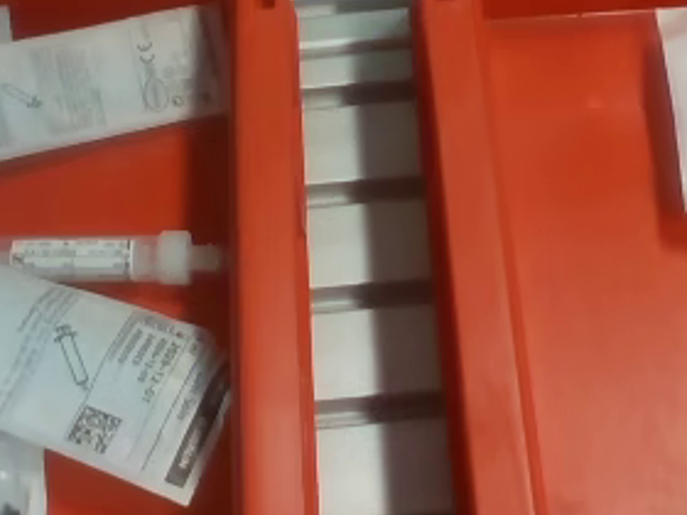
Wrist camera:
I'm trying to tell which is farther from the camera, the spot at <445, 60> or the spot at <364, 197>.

The spot at <364, 197>

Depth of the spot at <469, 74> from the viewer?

About 0.442 m

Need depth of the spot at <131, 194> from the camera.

About 0.510 m

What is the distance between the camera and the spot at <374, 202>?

About 0.510 m

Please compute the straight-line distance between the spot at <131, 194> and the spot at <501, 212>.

About 0.147 m

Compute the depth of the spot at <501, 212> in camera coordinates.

About 0.421 m

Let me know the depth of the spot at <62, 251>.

About 0.487 m

